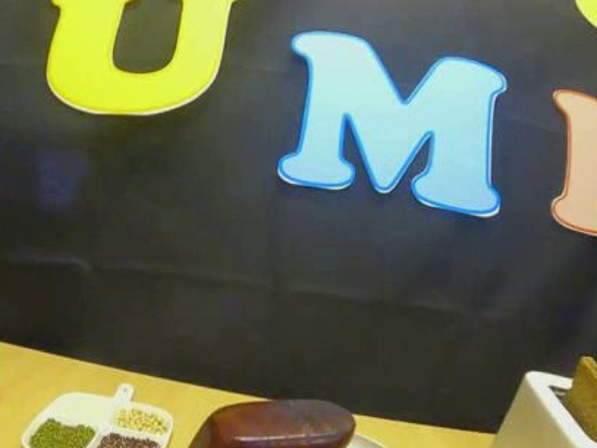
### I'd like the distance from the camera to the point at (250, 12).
73 cm

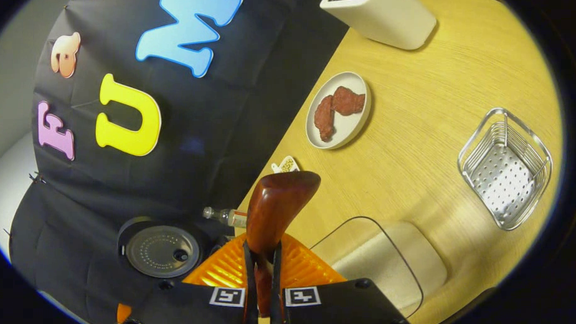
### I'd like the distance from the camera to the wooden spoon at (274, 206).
8 cm

